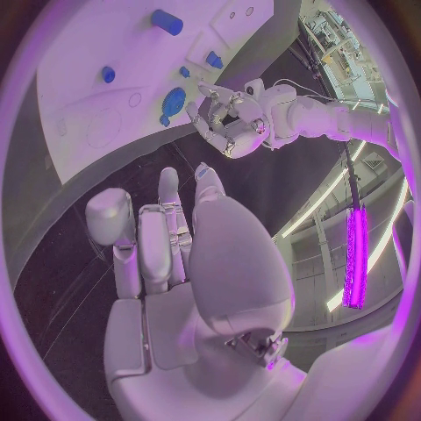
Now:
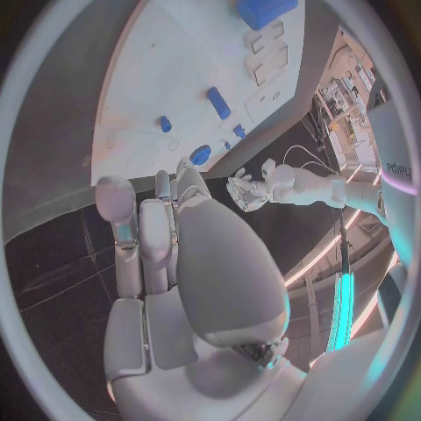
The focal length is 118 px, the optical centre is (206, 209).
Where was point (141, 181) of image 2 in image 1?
[114, 157]
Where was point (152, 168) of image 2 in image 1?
[120, 136]
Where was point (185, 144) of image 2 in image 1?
[149, 93]
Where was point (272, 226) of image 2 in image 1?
[273, 167]
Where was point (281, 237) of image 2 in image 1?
[285, 177]
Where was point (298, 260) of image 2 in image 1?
[305, 200]
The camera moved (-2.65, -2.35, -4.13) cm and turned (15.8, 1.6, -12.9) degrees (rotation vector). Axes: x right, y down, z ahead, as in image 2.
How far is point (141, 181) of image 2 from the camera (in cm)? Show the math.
Match in image 1: (114, 157)
Lens distortion: too large to triangulate
Estimated depth ≈ 26.3 cm
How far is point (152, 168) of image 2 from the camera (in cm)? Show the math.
Match in image 1: (120, 136)
Lens distortion: too large to triangulate
Estimated depth ≈ 24.3 cm
